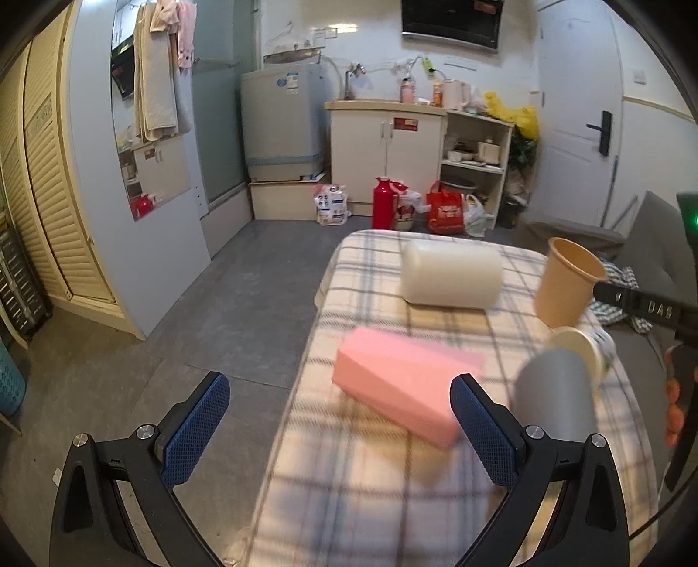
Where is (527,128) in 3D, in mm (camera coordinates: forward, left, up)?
(1202, -1282, 1160)

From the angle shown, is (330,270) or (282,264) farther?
(282,264)

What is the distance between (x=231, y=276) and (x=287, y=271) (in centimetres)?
28.5

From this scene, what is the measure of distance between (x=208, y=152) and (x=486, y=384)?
1601mm

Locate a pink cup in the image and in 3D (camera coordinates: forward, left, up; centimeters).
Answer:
(405, 389), at (15.1, -3.9, -5.4)

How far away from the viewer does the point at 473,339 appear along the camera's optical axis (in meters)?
0.243

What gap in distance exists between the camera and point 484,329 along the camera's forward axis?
0.252m

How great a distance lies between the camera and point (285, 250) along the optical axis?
1.428m

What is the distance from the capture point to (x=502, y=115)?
4.145 feet

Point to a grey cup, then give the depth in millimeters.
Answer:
(552, 400), 121 millimeters

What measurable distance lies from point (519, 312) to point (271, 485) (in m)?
0.313

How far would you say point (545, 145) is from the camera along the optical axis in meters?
1.226

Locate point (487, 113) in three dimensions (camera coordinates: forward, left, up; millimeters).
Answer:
(1271, -993, 1252)

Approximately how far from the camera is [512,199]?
1.636 meters

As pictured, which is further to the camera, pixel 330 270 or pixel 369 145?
pixel 369 145

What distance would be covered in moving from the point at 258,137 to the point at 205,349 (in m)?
1.345

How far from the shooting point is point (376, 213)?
1.446 m

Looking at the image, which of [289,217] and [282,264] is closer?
[282,264]

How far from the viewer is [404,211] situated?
1482 mm
